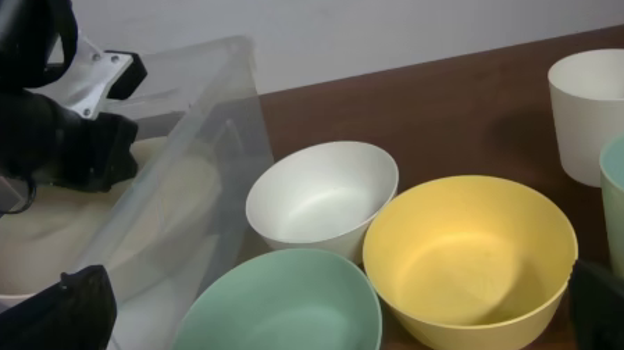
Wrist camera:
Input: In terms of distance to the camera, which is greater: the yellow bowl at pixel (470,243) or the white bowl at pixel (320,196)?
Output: the white bowl
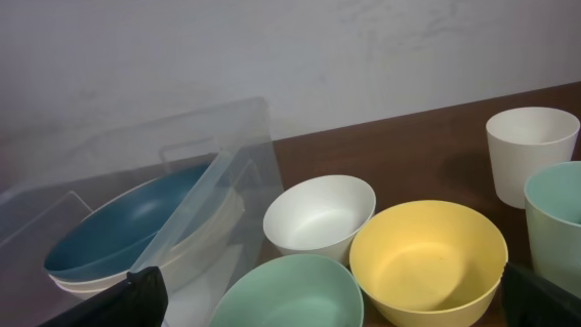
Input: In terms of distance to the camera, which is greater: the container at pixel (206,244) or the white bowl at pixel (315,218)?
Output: the white bowl
